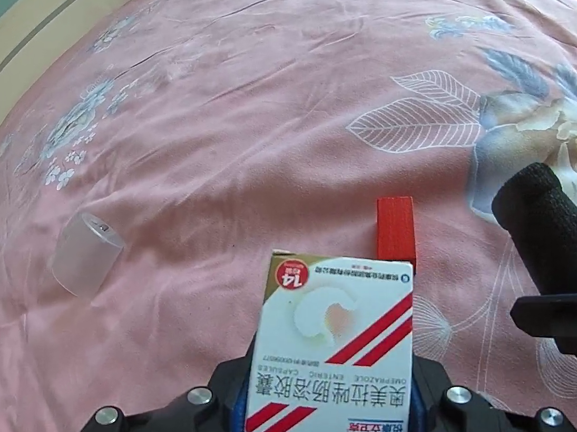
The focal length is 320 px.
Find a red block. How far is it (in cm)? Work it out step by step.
Location: (394, 228)
Endpoints: (375, 235), (414, 234)
Size in pixels = sqrt((414 - 375)^2 + (235 - 234)^2) = 39 px
Real size ≈ 2.0 cm
Distance = focal length * real size / size in pixels = 320 * 2.0 / 39 = 16.4 cm
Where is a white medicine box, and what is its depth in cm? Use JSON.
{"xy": [334, 353], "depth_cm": 8.3}
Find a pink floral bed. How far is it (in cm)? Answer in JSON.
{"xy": [223, 116], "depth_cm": 26.6}
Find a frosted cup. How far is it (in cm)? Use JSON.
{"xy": [83, 261], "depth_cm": 19.8}
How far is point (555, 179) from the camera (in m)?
0.101
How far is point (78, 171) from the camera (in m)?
0.306
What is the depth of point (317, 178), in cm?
20.4
